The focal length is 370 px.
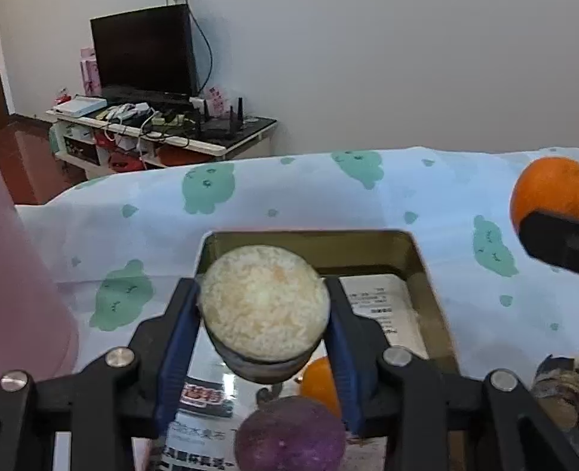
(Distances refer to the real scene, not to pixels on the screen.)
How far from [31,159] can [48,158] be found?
181 mm

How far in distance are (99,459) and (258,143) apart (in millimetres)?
1544

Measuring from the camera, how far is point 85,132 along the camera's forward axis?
181.5 centimetres

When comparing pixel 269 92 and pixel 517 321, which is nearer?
pixel 517 321

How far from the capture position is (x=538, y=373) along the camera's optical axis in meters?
0.18

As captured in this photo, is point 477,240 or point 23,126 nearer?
point 477,240

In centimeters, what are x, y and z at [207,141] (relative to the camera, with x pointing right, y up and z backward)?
(-31.8, 36.2, -135.6)

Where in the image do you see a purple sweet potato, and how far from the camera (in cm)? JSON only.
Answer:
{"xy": [290, 444], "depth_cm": 13.7}

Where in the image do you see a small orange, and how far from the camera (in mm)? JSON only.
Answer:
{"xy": [320, 385], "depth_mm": 180}

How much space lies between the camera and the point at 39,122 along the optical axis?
109.80 inches

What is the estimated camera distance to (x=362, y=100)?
1333 millimetres

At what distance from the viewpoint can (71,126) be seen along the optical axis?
1.88 metres

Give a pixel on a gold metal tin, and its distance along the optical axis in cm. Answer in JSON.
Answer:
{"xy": [311, 239], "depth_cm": 26.2}

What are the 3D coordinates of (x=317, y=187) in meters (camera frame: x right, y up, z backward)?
(0.024, 0.040, -0.304)

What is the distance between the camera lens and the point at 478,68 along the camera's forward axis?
41.74 inches

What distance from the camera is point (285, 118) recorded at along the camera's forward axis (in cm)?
153.2

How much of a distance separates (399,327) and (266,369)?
0.17 meters

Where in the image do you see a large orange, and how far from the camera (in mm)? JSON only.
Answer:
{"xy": [557, 193], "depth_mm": 111}

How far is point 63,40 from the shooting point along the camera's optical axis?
6.618 feet

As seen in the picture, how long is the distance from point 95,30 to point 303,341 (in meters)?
2.18

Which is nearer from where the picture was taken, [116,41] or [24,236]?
[24,236]
